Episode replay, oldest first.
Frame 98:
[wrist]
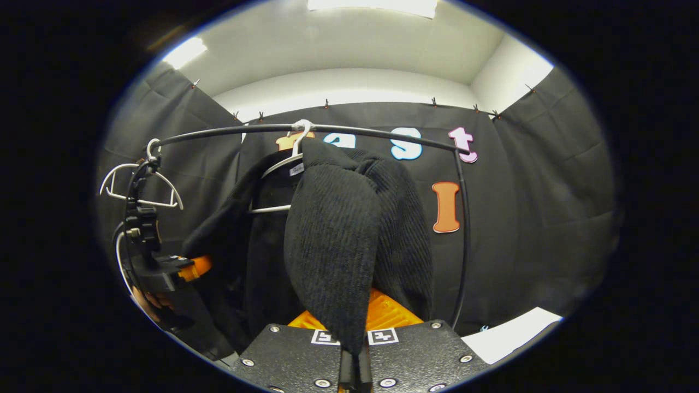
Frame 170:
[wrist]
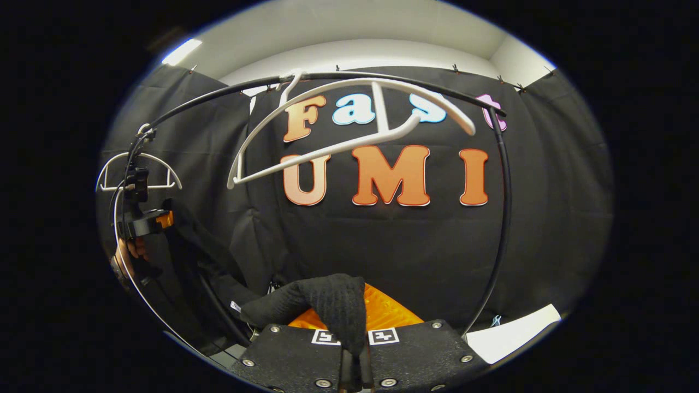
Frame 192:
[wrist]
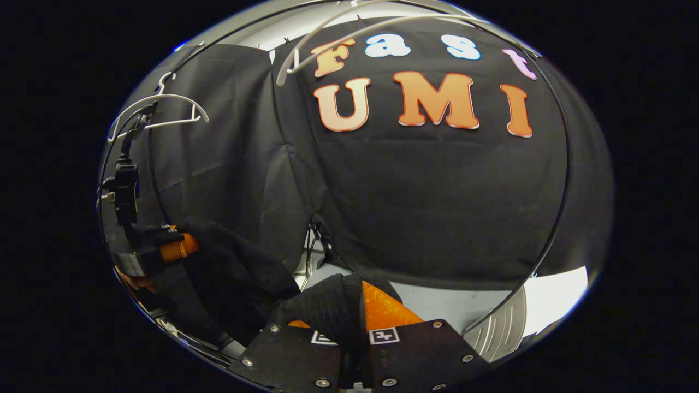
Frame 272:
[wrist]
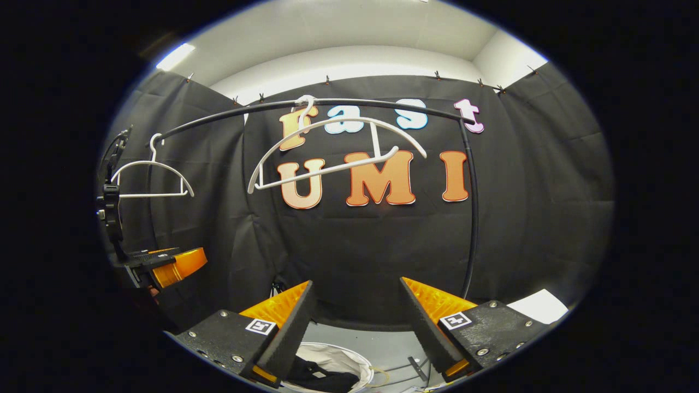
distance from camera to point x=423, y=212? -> about 86.0 cm
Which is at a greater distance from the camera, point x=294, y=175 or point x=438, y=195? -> point x=294, y=175
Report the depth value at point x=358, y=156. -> about 98.4 cm
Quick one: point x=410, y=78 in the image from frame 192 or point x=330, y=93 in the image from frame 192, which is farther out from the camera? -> point x=330, y=93 in the image from frame 192
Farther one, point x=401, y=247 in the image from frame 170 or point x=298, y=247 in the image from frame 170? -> point x=298, y=247 in the image from frame 170
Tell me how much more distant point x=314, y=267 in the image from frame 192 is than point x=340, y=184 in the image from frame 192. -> about 14.7 cm
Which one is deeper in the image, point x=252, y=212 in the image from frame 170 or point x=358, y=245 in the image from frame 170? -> point x=252, y=212 in the image from frame 170
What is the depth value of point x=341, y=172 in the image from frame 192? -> about 90.2 cm
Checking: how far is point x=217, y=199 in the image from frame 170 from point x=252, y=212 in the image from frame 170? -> about 25.2 cm
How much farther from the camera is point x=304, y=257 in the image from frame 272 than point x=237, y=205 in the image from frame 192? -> 20.7 cm
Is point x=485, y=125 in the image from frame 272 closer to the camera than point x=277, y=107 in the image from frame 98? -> yes
